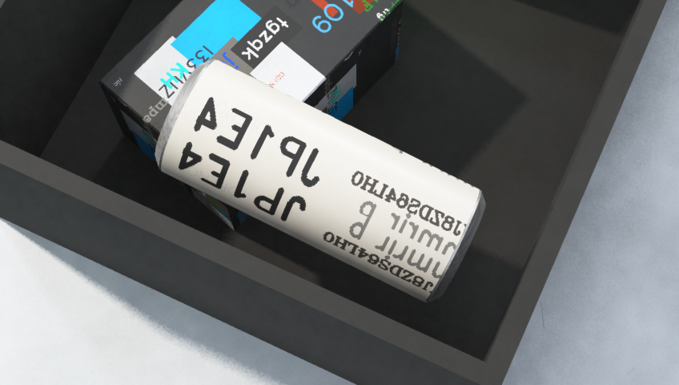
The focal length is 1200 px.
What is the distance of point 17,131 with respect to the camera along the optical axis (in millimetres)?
570

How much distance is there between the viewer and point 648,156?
23.91 inches

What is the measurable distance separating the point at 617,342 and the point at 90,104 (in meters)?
0.289

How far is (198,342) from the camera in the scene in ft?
1.897

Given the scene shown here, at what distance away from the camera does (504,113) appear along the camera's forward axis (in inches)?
24.12

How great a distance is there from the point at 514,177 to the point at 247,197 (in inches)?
6.48

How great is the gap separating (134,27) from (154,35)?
0.080m

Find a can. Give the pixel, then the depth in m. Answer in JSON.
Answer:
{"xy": [319, 180], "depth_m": 0.486}

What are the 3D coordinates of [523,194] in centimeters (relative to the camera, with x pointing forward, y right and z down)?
(59.8, 9.1, 0.1)

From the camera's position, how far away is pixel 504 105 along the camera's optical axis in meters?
0.614

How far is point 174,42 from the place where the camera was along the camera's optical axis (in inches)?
21.84

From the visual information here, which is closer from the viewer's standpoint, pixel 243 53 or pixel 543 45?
pixel 243 53

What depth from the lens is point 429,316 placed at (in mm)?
578

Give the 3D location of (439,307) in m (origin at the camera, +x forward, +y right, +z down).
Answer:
(0.580, 0.048, 0.055)

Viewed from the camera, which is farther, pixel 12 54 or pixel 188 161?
pixel 12 54

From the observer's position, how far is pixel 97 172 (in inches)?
23.80

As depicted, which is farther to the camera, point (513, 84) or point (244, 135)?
point (513, 84)

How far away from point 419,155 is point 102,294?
0.171m
